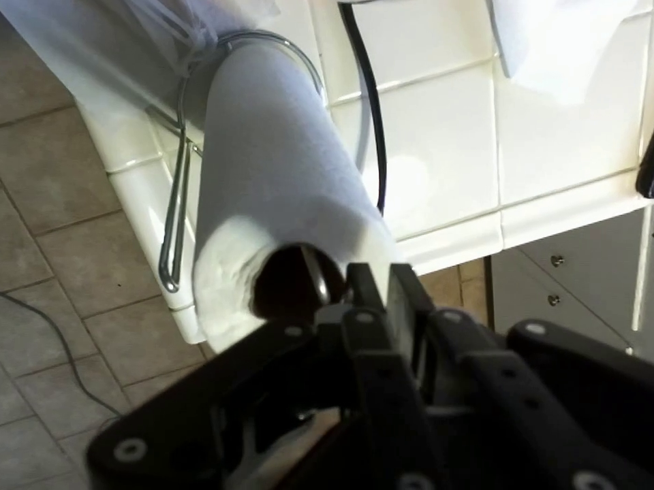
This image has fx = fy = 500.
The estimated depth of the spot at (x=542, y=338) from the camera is 127 mm.
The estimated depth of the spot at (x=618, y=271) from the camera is 1085 mm.
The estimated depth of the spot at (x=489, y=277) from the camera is 1790 mm.
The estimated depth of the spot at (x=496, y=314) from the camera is 1782 mm.
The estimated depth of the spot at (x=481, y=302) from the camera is 1842 mm.
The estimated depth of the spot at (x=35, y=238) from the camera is 1339 mm.
